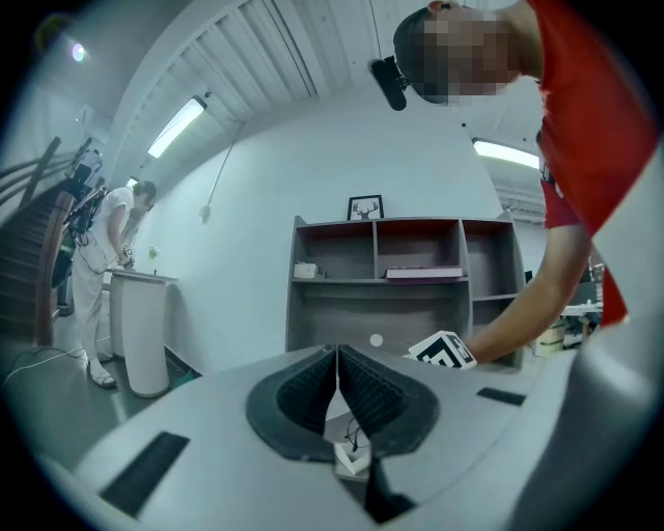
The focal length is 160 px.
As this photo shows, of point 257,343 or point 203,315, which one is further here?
point 203,315

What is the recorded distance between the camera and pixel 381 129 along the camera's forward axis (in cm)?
79.7

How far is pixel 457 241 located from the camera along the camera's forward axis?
1.560 feet

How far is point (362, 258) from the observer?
0.643 meters

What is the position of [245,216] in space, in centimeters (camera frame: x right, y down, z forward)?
(-58.6, -32.7, 93.6)

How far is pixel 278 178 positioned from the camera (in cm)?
92.4

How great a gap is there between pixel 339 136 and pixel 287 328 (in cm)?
116.2

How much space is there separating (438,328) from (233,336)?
3.396 ft

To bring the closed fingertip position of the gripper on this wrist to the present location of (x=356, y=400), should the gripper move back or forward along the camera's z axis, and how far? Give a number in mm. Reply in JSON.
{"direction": "back", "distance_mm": 30}

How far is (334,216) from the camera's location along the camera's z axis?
29.45 inches

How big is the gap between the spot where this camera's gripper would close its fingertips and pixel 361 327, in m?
0.533

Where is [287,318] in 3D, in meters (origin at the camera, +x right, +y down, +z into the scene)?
(-0.166, 0.197, 0.543)

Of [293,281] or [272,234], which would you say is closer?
[293,281]

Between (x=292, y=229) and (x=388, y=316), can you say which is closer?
(x=388, y=316)

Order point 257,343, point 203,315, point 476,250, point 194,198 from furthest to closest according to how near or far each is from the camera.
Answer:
point 194,198 > point 203,315 > point 257,343 > point 476,250

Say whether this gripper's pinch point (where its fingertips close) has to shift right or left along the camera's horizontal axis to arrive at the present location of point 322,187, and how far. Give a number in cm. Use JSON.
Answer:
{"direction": "left", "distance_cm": 7.0}

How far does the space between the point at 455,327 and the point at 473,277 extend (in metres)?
0.211

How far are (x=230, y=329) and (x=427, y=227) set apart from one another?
1131 millimetres

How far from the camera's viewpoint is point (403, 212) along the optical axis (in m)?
0.657

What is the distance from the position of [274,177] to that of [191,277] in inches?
40.16

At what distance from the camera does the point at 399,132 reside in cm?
75.8

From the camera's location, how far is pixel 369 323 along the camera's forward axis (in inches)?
23.21

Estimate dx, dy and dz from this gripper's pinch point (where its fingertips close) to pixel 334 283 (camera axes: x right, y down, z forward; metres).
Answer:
(-0.004, 0.013, 0.450)

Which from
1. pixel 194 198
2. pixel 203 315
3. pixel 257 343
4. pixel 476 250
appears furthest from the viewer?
pixel 194 198

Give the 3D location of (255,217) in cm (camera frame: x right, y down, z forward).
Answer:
(-48.9, -30.3, 90.4)

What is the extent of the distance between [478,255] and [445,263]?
0.529 ft

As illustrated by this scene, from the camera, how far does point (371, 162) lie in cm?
75.9
